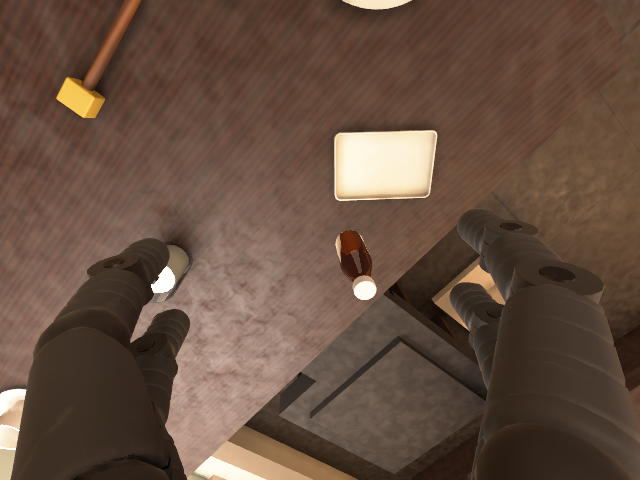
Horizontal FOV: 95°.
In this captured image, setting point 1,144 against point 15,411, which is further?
point 15,411

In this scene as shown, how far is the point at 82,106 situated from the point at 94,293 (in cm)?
53.1

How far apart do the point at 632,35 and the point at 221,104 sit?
1.619 metres

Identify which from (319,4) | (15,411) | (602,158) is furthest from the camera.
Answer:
(602,158)

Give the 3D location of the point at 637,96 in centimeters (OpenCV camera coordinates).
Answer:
(132.5, -59.9, 122.2)

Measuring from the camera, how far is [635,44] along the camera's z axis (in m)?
1.146

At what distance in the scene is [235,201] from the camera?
55.6 cm

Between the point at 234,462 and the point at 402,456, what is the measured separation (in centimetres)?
86.8

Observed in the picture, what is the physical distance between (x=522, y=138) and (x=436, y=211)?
0.195 metres

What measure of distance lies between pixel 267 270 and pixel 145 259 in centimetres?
51.3

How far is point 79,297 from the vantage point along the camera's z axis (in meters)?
0.082

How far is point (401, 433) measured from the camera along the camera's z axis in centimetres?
122.1

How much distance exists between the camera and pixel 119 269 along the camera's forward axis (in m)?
0.097

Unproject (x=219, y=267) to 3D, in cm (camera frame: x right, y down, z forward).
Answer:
(-20.9, 5.7, 61.0)

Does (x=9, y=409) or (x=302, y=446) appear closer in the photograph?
(x=9, y=409)

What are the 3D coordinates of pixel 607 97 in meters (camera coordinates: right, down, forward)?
(1.196, -0.593, 1.218)

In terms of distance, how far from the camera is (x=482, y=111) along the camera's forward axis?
51.3 centimetres

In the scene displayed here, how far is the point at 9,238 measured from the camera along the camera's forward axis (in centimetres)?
56.5

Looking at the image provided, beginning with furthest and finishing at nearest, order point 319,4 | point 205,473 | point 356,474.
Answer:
point 356,474, point 205,473, point 319,4

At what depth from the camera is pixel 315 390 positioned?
3.744ft

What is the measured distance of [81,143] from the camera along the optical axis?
504mm

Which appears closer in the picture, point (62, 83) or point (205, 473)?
point (62, 83)

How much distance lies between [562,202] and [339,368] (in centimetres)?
130.1
